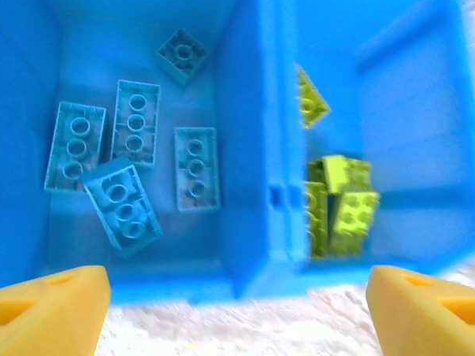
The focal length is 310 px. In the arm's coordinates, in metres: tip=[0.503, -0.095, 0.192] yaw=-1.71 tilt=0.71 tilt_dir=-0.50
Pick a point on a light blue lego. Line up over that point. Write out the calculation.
Light blue lego: at (114, 188)
Spot straight below the gripper: (178, 252)
Error right in the image ~ -0.048 m
Error up in the image ~ 0.045 m
Image right, in the arm's axes = (cos(yaw), sin(yaw)) = (cos(-1.71), sin(-1.71)) = (-0.139, -0.990)
Image up, in the arm's axes = (-sin(yaw), cos(yaw)) = (0.990, -0.139)
Move = error right * image right + error up * image up = -0.048 * (-0.139, -0.990) + 0.045 * (0.990, -0.139) = (0.051, 0.041) m
Goal = tip + move = (0.503, -0.095) + (0.051, 0.041) = (0.554, -0.054) m
Length of the move = sqrt(0.051**2 + 0.041**2) = 0.065 m
Already lined up (within 0.02 m)? 0.065 >= 0.02, so no
